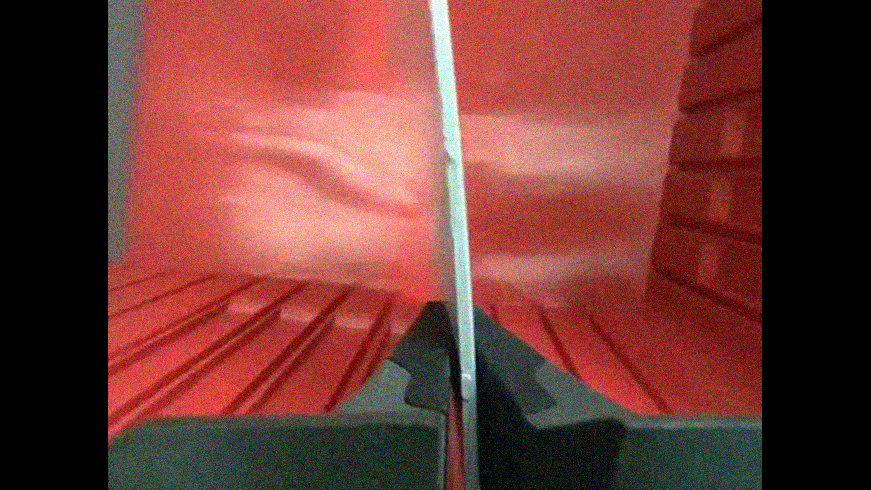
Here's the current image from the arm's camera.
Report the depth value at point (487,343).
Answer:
82 millimeters
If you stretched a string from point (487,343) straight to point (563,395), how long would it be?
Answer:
21 millimeters
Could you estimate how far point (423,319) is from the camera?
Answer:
96 millimeters
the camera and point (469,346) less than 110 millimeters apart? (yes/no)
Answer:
yes
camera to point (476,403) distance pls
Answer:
81 millimeters
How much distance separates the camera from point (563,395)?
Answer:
64 millimeters
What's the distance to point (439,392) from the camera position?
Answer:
64 millimeters
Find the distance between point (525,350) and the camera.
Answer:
80 millimeters
